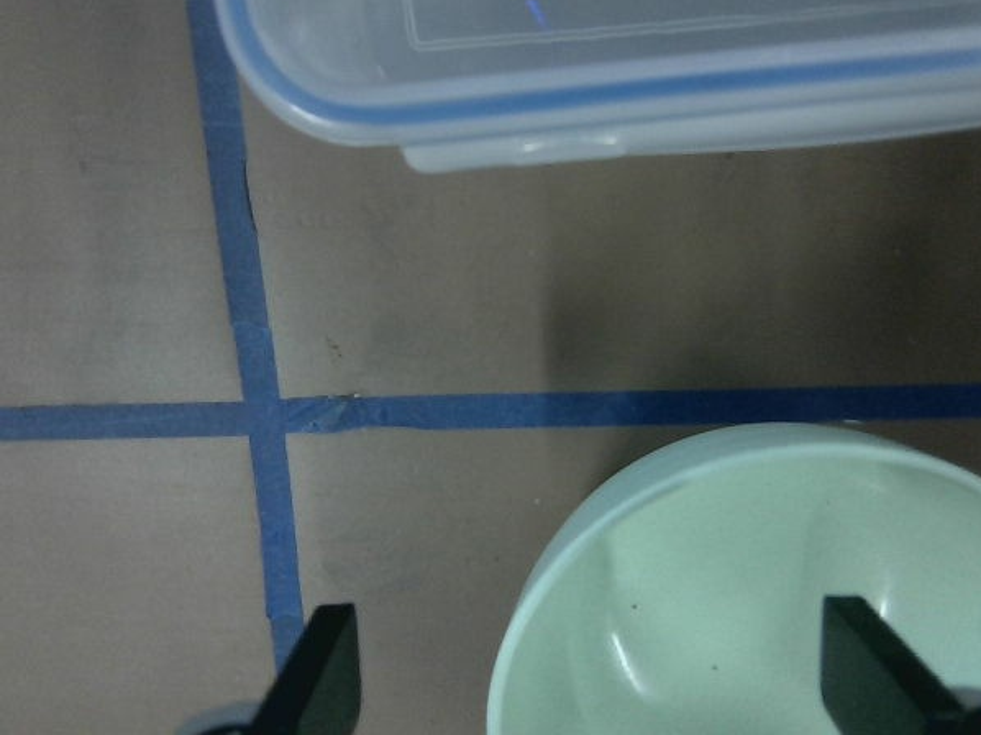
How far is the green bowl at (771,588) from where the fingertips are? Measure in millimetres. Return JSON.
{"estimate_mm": 81}
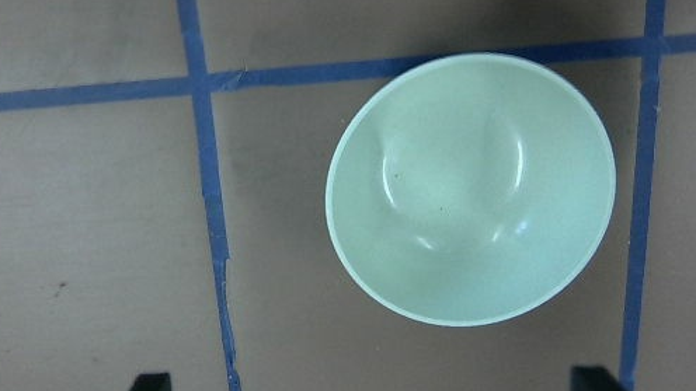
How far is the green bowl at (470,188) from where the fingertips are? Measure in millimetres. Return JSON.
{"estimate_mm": 214}
